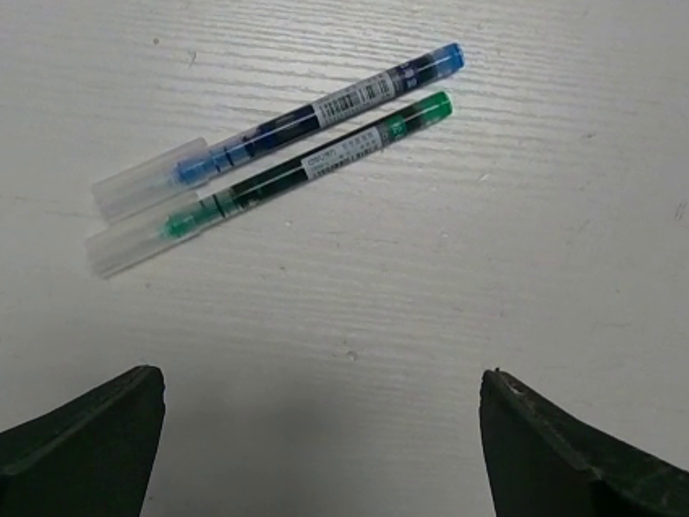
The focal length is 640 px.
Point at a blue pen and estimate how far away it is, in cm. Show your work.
Pixel: (188, 166)
Edges: (100, 210), (461, 52)
Span in pixels = √((461 - 100)² + (210 - 52)²) = 394 px
Real span ≈ 14.2 cm
Depth = focal length · real span / span in pixels = 640 · 14.2 / 394 = 23.1 cm
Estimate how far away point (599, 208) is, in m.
0.248
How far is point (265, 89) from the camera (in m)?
0.230
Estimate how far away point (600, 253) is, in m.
0.251
